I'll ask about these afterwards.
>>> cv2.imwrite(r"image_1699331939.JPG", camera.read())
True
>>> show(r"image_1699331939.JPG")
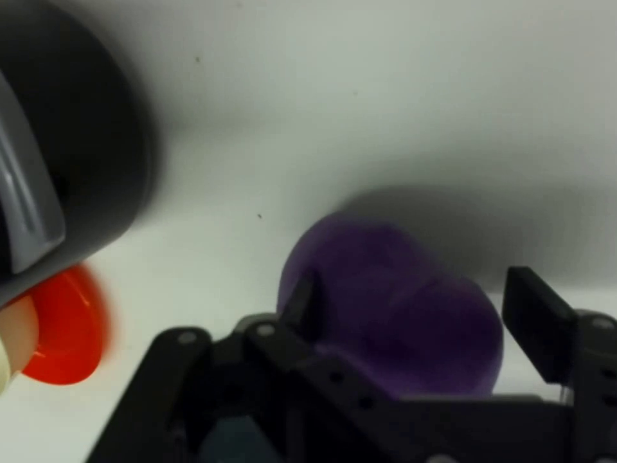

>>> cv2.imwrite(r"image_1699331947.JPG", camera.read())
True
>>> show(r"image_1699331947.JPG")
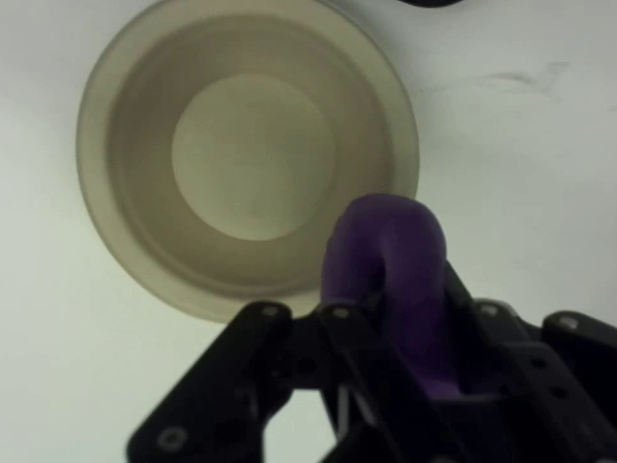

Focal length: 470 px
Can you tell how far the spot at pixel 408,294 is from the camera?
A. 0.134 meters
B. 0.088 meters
A.
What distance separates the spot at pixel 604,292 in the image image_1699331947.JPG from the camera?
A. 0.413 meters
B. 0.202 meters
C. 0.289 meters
C.
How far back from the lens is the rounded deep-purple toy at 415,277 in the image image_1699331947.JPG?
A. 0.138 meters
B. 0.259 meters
A.
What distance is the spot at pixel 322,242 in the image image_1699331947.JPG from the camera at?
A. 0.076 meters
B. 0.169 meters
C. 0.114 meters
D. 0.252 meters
D.
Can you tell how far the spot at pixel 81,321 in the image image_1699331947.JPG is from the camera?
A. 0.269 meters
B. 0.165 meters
A.
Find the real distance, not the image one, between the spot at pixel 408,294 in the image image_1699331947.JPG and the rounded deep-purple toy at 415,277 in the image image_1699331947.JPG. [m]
0.006 meters
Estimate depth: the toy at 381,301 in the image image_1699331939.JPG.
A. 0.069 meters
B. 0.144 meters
B.
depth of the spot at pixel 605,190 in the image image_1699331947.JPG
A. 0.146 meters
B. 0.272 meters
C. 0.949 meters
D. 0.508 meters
B.
